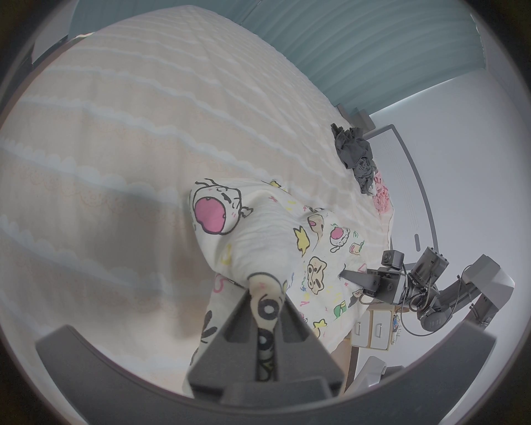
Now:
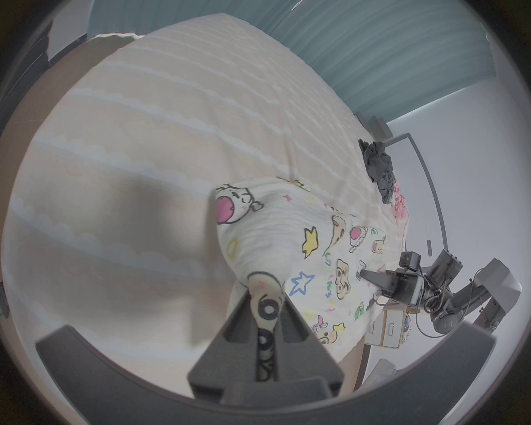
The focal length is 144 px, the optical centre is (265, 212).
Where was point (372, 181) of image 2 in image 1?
[347, 167]
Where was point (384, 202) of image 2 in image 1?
[363, 192]
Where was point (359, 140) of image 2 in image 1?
[332, 125]
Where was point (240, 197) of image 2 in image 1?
moved
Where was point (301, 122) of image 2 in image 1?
[227, 87]
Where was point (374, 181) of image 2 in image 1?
[349, 167]
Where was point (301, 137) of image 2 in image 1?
[217, 100]
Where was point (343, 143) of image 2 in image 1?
[301, 119]
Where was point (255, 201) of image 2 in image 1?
moved
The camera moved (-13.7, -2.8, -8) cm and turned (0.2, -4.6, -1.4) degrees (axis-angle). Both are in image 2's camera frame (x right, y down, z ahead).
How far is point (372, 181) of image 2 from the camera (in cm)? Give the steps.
In image 1: (347, 167)
Lens distortion: too large to triangulate
Estimated depth ≈ 60.3 cm
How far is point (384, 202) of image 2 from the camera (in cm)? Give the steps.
In image 1: (363, 192)
Lens distortion: too large to triangulate
Estimated depth ≈ 67.5 cm
